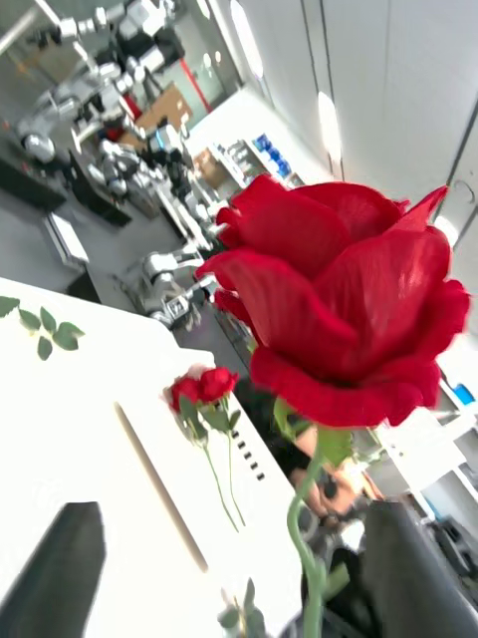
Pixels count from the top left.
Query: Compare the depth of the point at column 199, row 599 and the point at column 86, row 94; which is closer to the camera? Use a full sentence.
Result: Looking at the point at column 199, row 599 and the point at column 86, row 94, what sits nearer the lens is the point at column 199, row 599.
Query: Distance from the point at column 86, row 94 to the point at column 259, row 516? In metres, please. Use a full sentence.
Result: The estimated distance from the point at column 86, row 94 to the point at column 259, row 516 is 2.59 m.
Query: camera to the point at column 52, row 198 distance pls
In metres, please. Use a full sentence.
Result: From the viewpoint of this photo, the point at column 52, row 198 is 2.66 m away.
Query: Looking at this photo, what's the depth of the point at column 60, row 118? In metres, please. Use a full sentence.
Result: From the lens, the point at column 60, row 118 is about 2.44 m away.
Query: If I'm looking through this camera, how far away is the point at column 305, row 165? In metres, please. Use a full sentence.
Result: Relative to the camera, the point at column 305, row 165 sits at a depth of 6.31 m.
